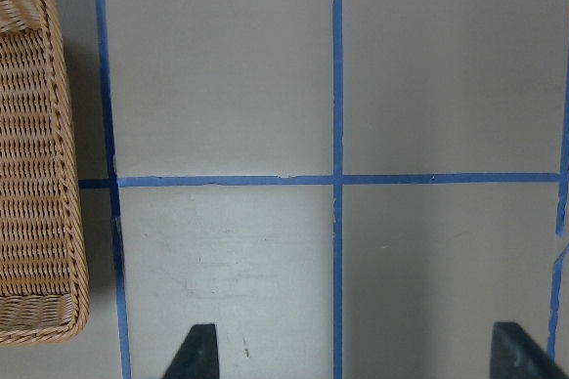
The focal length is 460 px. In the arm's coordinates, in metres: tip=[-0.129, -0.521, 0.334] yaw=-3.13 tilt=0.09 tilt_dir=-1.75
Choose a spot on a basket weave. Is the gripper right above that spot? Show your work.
Basket weave: at (44, 305)
Where the gripper would land: (333, 222)
Offset right in the picture ≈ -0.299 m
Offset up in the picture ≈ -0.081 m
Picture right, in the arm's axes = (cos(yaw), sin(yaw)) = (cos(-3.13), sin(-3.13)) = (-1.000, -0.012)
Picture up, in the arm's axes = (-sin(yaw), cos(yaw)) = (0.012, -1.000)
Move = offset right × picture right + offset up × picture up = -0.299 × (-1.000, -0.012) + (-0.081) × (0.012, -1.000) = (0.298, 0.085) m
New position = tip + move = (-0.129, -0.521) + (0.298, 0.085) = (0.169, -0.436) m
Distance to move = √(0.298² + 0.085²) = 0.310 m
Lined up (within 0.02 m)? 0.310 ≥ 0.02, so no
